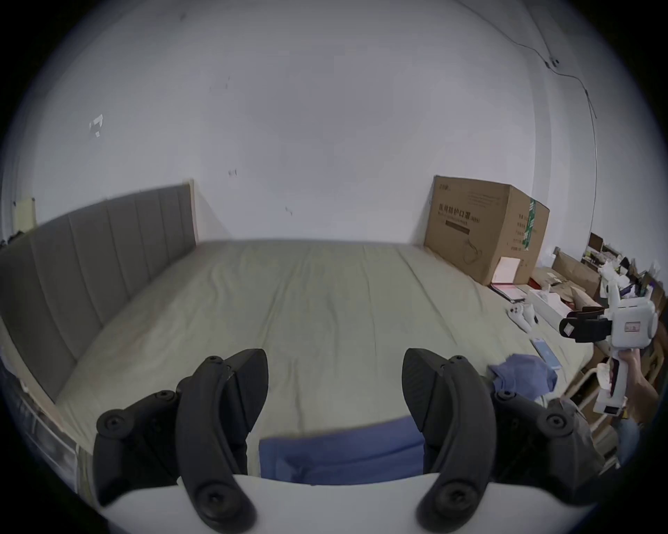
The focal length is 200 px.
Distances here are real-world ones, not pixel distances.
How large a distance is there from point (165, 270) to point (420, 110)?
164.0 cm

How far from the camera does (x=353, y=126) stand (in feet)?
3.054

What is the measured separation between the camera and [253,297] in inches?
22.16

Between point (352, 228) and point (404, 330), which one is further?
point (352, 228)

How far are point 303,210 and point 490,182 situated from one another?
3.309 ft

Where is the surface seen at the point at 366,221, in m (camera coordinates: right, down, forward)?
(0.196, -0.283, 1.187)

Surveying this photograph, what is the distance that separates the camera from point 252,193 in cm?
100.2

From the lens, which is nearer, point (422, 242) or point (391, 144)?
point (391, 144)

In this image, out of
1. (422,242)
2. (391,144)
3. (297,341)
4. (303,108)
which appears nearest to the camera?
(297,341)

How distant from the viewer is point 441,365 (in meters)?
0.076

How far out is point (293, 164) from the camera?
97.8cm

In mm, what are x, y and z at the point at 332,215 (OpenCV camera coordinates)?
(-13, -309, 1137)

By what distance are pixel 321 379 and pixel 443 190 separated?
1232 mm

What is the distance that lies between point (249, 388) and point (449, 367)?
9.5 cm

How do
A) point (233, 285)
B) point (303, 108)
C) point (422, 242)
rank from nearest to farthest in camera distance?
point (233, 285) < point (303, 108) < point (422, 242)

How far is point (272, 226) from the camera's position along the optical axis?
110.0 cm

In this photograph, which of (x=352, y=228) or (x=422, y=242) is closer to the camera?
(x=352, y=228)

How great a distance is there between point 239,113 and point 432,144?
1.183m

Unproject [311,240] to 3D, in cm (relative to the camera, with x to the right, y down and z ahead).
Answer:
(-13.5, -16.4, 114.6)

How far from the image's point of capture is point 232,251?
898mm

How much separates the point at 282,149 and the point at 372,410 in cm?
115.7

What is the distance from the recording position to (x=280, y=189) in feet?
3.365

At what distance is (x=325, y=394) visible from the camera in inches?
12.05
